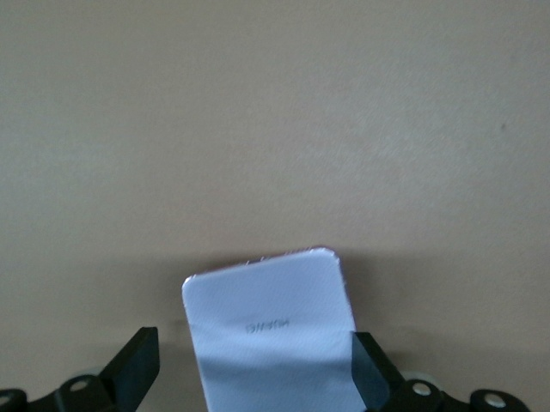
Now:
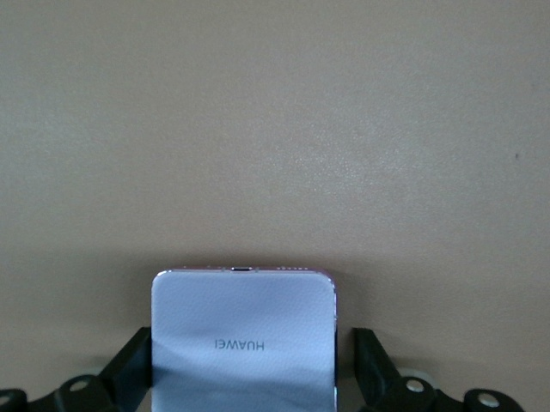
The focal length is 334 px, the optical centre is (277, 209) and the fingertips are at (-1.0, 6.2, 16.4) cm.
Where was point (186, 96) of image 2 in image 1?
[194, 113]
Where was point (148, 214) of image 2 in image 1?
[174, 220]
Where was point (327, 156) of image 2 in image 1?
[325, 150]
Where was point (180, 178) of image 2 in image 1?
[198, 186]
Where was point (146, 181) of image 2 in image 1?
[169, 192]
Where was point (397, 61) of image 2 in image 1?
[379, 55]
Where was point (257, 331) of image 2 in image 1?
[280, 310]
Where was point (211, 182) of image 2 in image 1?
[225, 186]
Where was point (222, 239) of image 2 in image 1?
[240, 235]
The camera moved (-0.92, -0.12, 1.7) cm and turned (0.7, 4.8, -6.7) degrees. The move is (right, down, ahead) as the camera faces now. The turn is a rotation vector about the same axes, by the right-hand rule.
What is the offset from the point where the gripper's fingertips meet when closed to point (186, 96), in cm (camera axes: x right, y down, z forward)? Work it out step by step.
Match in image 1: (194, 113)
Lens distortion: small, but the point shifts too little to triangulate reliably
Estimated depth ~ 14.8 cm
Right of the camera = (x - centre x) * depth / focal length = (186 - 277) * 14.8 / 334 = -4.0 cm
Down from the camera = (y - centre y) * depth / focal length = (96 - 209) * 14.8 / 334 = -5.0 cm
From the fingertips = (right, down, depth) - fingertips = (-4.0, -5.0, 14.8) - (-1.0, 6.2, 16.4) = (-3.0, -11.2, -1.6) cm
Between the fingers? no
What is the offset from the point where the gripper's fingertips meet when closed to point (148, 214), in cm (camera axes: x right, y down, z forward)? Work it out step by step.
Match in image 1: (174, 220)
Lens distortion: small
Corrected for the turn = (174, 220) rotated by (-0.7, -4.8, 6.7) degrees = (142, 210)
Parallax in x = 142 - 148 = -6 px, too small to triangulate
Estimated depth ~ 14.7 cm
Right of the camera = (x - centre x) * depth / focal length = (148 - 277) * 14.7 / 334 = -5.7 cm
Down from the camera = (y - centre y) * depth / focal length = (214 - 209) * 14.7 / 334 = 0.2 cm
From the fingertips = (right, down, depth) - fingertips = (-5.7, 0.2, 14.7) - (-1.0, 6.2, 16.4) = (-4.7, -6.0, -1.7) cm
Between the fingers? no
